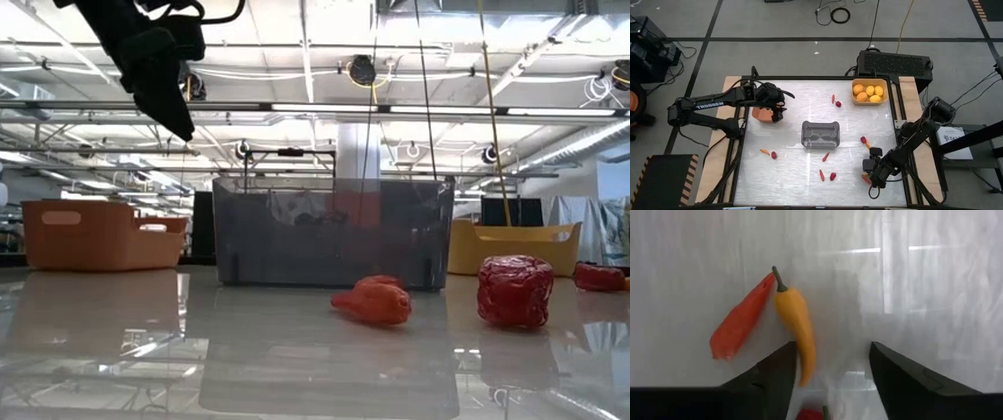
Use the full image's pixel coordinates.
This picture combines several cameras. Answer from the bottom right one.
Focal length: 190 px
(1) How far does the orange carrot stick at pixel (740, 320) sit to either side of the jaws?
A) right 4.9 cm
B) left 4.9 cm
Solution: B
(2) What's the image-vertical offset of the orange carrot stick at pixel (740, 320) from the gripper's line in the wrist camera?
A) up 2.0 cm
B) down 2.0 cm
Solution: A
